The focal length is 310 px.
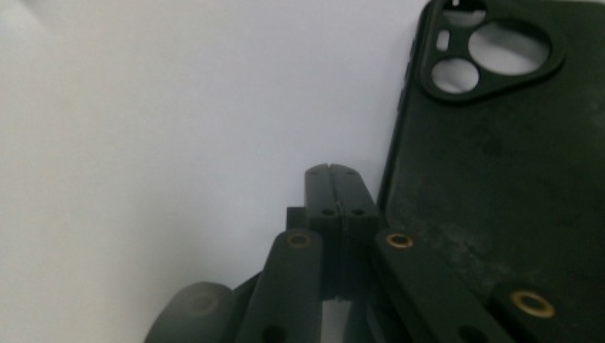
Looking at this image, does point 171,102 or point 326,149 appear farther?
point 171,102

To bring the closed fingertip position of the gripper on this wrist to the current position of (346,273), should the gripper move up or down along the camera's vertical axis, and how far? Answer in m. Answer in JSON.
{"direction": "down", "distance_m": 0.019}

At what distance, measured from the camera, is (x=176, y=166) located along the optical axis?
144mm

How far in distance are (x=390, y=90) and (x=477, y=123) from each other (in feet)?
0.132

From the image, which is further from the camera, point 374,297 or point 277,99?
point 277,99

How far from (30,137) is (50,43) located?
72mm

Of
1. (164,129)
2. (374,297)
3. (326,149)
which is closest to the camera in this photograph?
(374,297)

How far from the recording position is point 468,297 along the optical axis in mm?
52

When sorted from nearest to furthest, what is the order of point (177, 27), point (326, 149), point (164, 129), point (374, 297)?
1. point (374, 297)
2. point (326, 149)
3. point (164, 129)
4. point (177, 27)

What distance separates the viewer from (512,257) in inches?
3.18

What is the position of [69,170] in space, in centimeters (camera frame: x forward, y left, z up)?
(15.3, 11.6, 0.0)

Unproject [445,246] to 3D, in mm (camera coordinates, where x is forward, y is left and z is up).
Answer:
(85, -40, -21)

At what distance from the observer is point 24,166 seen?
0.159 metres

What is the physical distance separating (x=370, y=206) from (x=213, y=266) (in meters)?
0.073

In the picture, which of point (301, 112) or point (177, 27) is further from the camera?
point (177, 27)

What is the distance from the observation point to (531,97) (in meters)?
0.117

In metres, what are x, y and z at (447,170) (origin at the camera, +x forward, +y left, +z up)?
(0.094, -0.044, 0.000)

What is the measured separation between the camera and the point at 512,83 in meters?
0.118

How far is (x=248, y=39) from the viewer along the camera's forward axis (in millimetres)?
169

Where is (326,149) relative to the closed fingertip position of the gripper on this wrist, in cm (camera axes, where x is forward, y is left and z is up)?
(2.1, -0.1, 1.6)

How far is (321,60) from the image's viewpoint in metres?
0.154

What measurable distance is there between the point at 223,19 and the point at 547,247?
183 millimetres

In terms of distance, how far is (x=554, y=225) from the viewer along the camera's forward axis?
81mm

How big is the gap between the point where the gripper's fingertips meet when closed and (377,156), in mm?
30

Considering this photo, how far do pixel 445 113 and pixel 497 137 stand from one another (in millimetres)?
23

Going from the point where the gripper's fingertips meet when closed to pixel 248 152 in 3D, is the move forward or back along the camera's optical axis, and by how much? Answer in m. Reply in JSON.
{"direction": "forward", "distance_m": 0.027}
